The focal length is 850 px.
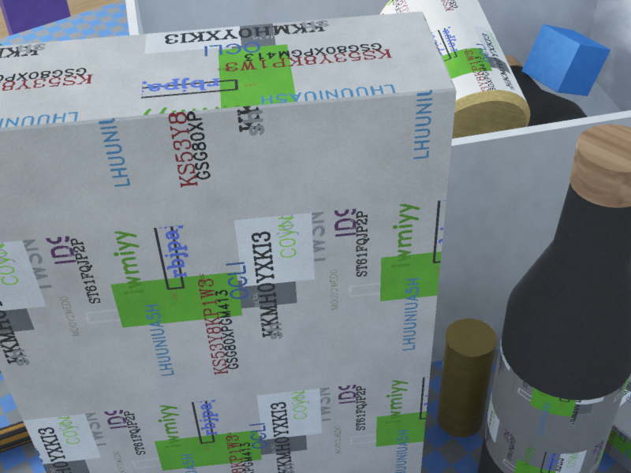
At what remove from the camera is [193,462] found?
0.408 meters

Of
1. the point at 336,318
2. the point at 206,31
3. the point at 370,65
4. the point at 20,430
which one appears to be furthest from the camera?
the point at 20,430

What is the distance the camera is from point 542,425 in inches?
15.43

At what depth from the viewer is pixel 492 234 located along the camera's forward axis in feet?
1.550

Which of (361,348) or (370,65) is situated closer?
(370,65)

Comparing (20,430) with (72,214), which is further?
(20,430)

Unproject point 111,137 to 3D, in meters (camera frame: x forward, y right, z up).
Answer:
(0.278, -0.067, 0.032)

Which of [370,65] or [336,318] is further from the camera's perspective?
[336,318]

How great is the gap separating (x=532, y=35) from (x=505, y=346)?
436 mm

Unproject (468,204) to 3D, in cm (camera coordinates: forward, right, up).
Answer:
(45.3, 8.2, 1.7)

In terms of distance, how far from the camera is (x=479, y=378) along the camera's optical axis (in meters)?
0.460

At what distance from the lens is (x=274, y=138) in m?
0.286

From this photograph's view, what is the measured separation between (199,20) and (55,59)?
15.04 inches

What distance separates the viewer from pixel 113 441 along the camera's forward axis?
1.279 ft

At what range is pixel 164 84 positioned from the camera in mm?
288

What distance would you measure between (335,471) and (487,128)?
0.763 feet

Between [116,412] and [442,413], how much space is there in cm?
20.1

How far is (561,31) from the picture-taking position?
682 millimetres

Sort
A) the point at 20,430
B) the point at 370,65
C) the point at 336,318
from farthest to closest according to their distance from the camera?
1. the point at 20,430
2. the point at 336,318
3. the point at 370,65

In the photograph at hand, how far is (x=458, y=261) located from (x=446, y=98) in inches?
8.31

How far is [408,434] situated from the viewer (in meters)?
0.412

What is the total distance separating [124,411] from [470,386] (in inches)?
7.52

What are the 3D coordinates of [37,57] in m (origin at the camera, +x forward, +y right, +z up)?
(0.304, -0.100, 0.064)
